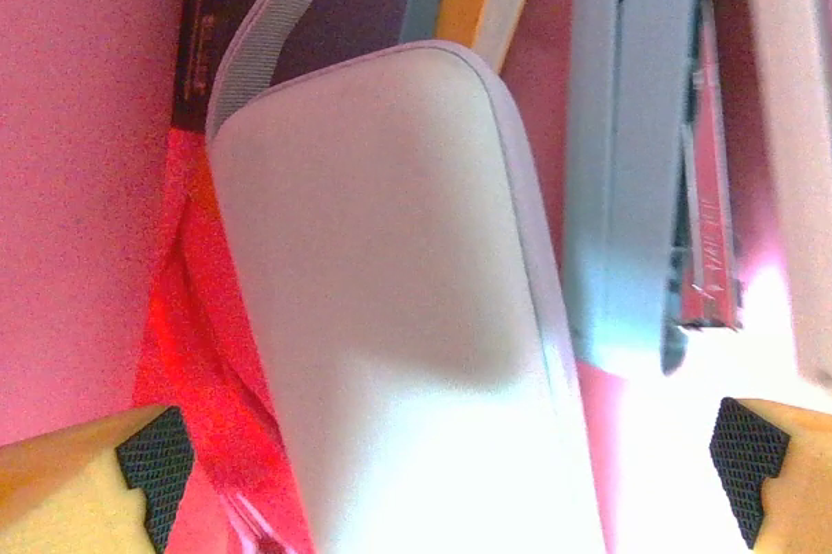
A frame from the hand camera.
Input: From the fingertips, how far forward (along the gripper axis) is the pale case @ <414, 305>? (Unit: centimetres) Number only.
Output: 4.2
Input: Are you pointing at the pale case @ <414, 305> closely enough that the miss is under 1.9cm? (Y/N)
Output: Y
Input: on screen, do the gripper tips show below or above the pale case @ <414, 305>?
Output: below
